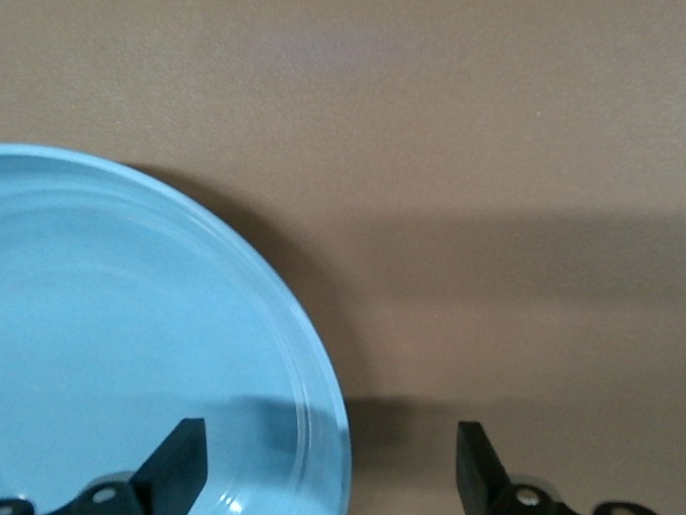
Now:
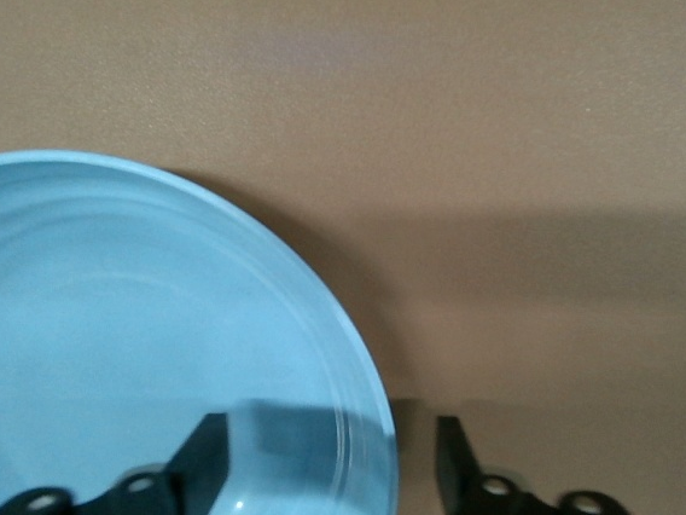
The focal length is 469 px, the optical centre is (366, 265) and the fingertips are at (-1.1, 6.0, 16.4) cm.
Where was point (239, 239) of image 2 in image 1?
[200, 233]
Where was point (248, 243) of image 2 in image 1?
[208, 237]
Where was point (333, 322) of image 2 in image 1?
[291, 317]
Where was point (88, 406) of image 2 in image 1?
[55, 398]
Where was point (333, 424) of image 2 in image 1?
[294, 416]
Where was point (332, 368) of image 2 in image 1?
[292, 363]
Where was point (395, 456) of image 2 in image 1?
[349, 448]
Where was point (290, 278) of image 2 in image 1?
[249, 272]
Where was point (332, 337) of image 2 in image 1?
[291, 333]
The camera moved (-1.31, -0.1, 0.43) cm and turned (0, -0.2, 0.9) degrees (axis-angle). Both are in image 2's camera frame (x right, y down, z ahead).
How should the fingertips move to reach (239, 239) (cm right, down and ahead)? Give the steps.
Match in image 1: (200, 233)
Lens distortion: small
Without the rotation = (200, 233) rotated by (0, 0.2, -0.9) degrees = (201, 236)
Disparity in x = 201 - 239 = -38 px
Pixels from centre = 201 - 366 = -165 px
Depth = (focal length * move right - pixels from centre * move ahead) / disparity = (469 * (-1.31) - (-165) * 0.43) / (-38) = (-614.39 - (-70.95)) / (-38) = -543.44 / (-38) = 14.3 cm
Right of the camera = (x - centre x) * depth / focal length = (239 - 366) * 14.3 / 469 = -3.9 cm
Down from the camera = (y - centre y) * depth / focal length = (239 - 265) * 14.3 / 469 = -0.8 cm
From the fingertips = (right, down, depth) - fingertips = (-3.9, -0.8, 14.3) - (-1.1, 6.0, 16.4) = (-2.8, -6.8, -2.1) cm
Is that point where the fingertips would close? no
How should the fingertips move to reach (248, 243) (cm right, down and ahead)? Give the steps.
Match in image 1: (208, 237)
Lens distortion: small
Without the rotation = (208, 237) rotated by (0, 0.2, -0.9) degrees = (209, 240)
Disparity in x = 209 - 248 = -39 px
Pixels from centre = 209 - 366 = -157 px
Depth = (focal length * move right - pixels from centre * move ahead) / disparity = (469 * (-1.31) - (-157) * 0.43) / (-39) = (-614.39 - (-67.51)) / (-39) = -546.88 / (-39) = 14.0 cm
Right of the camera = (x - centre x) * depth / focal length = (248 - 366) * 14.0 / 469 = -3.5 cm
Down from the camera = (y - centre y) * depth / focal length = (243 - 265) * 14.0 / 469 = -0.7 cm
From the fingertips = (right, down, depth) - fingertips = (-3.5, -0.7, 14.0) - (-1.1, 6.0, 16.4) = (-2.4, -6.7, -2.4) cm
Is that point where the fingertips would close? no
